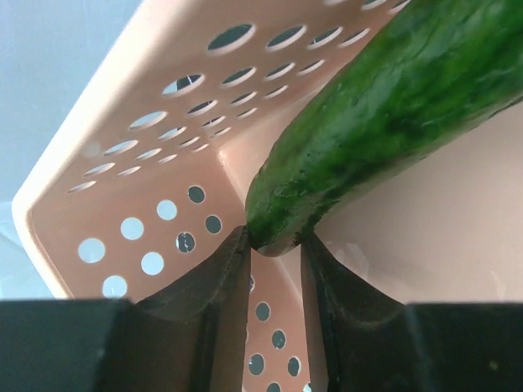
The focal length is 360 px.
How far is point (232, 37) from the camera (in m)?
0.069
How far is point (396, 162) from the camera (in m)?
0.081
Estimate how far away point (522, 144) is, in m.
0.097
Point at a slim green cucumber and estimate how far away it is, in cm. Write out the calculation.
Location: (436, 99)
Edge pixels: (390, 21), (458, 134)
Size in pixels = √((458 − 390)² + (134 − 21)²) = 132 px
Real size ≈ 2.7 cm
Depth = focal length × real size / size in pixels = 360 × 2.7 / 132 = 7.4 cm
